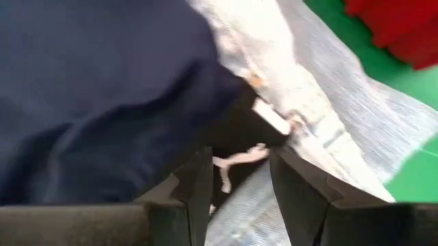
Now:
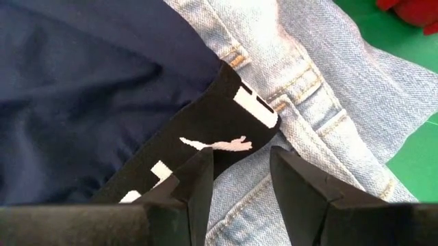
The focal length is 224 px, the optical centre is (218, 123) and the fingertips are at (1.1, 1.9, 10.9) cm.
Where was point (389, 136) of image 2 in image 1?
[387, 160]
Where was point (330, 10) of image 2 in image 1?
[335, 44]
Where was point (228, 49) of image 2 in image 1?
[247, 71]
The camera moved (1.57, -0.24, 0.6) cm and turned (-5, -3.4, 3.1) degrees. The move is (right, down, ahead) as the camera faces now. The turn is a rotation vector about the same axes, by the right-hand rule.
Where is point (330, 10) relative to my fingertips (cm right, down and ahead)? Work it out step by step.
Same point in image 1: (335, 44)
Lens distortion: small
With the camera's turn undone = (335, 44) rotated by (5, 3.4, -3.1) degrees = (352, 11)
Disparity in x = 352 − 330 = 22 px
Pixels from centre = 352 − 218 = 134 px
Depth = (focal length × move right − pixels from centre × move ahead) / disparity = (224 × 1.57 − 134 × 0.6) / 22 = (351.68 − 80.4) / 22 = 271.28 / 22 = 12.3 cm
Right of the camera ≈ 6.2 cm
Down from the camera ≈ -6.3 cm
From the fingertips = (right, down, depth) − fingertips = (6.2, -6.3, 12.3) − (1.1, 1.9, 10.9) = (5.1, -8.2, 1.4) cm
Between the fingers? no
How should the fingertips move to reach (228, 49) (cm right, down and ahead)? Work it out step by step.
Same point in image 1: (247, 71)
Lens distortion: small
With the camera's turn undone = (247, 71) rotated by (5, 3.4, -3.1) degrees = (258, 47)
Disparity in x = 258 − 228 = 30 px
Pixels from centre = 258 − 218 = 40 px
Depth = (focal length × move right − pixels from centre × move ahead) / disparity = (224 × 1.57 − 40 × 0.6) / 30 = (351.68 − 24) / 30 = 327.68 / 30 = 10.9 cm
Right of the camera = (x − centre x) × depth / focal length = (228 − 218) × 10.9 / 224 = 0.5 cm
Down from the camera = (y − centre y) × depth / focal length = (49 − 123) × 10.9 / 224 = -3.6 cm
From the fingertips = (right, down, depth) − fingertips = (0.5, -3.6, 10.9) − (1.1, 1.9, 10.9) = (-0.6, -5.5, 0.0) cm
Between the fingers? no
